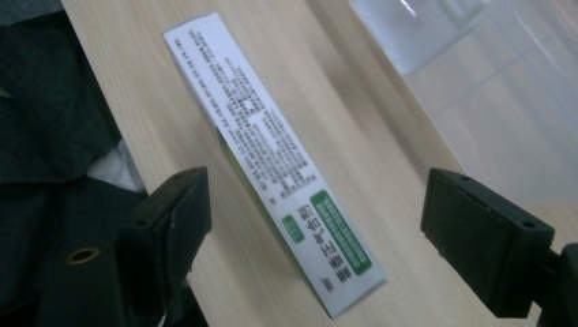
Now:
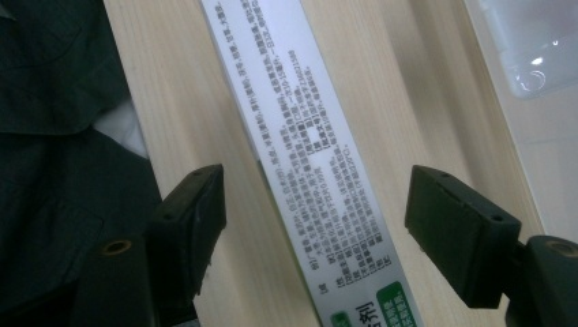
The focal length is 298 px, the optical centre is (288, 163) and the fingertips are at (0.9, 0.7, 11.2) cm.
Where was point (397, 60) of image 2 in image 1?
[324, 71]
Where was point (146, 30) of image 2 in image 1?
[127, 82]
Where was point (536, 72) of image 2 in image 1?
[412, 58]
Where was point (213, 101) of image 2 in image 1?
[186, 124]
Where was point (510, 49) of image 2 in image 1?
[389, 44]
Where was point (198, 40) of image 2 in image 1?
[168, 82]
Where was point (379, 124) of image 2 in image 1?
[320, 121]
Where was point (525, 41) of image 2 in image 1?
[399, 39]
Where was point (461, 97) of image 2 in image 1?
[380, 91]
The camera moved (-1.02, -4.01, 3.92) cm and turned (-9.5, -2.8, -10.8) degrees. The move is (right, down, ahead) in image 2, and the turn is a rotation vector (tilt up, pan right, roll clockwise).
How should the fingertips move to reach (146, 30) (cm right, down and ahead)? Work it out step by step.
Match in image 1: (127, 82)
Lens distortion: small
Corrected for the turn = (127, 82) rotated by (9.5, 2.8, 10.8) degrees = (158, -1)
Parallax in y = -1 - 30 = -31 px
Pixels from centre = -1 - 163 = -164 px
Depth = (focal length × move down - pixels from centre × move ahead) / parallax = (298 × (-4.01) - (-164) × 3.92) / (-31) = (-1194.98 - (-642.88)) / (-31) = -552.1 / (-31) = 17.8 cm
Right of the camera = (x - centre x) × depth / focal length = (146 - 288) × 17.8 / 298 = -8.5 cm
Down from the camera = (y - centre y) × depth / focal length = (30 - 163) × 17.8 / 298 = -7.9 cm
Offset = (right, down, depth) - fingertips = (-8.5, -7.9, 17.8) - (0.9, 0.7, 11.2) = (-9.4, -8.6, 6.6) cm
Between the fingers? no
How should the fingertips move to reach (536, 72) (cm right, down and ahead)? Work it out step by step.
Match in image 1: (412, 58)
Lens distortion: small
Corrected for the turn = (412, 58) rotated by (9.5, 2.8, 10.8) degrees = (463, 25)
Parallax in x = 463 - 536 = -73 px
Pixels from centre = 463 - 288 = 175 px
Depth = (focal length × move right - pixels from centre × move ahead) / parallax = (298 × (-1.02) - 175 × 3.92) / (-73) = (-303.96 - 686) / (-73) = -989.96 / (-73) = 13.6 cm
Right of the camera ≈ 11.5 cm
Down from the camera ≈ -4.2 cm
Offset = (right, down, depth) - fingertips = (11.5, -4.2, 13.6) - (0.9, 0.7, 11.2) = (10.6, -4.9, 2.4) cm
Between the fingers? no
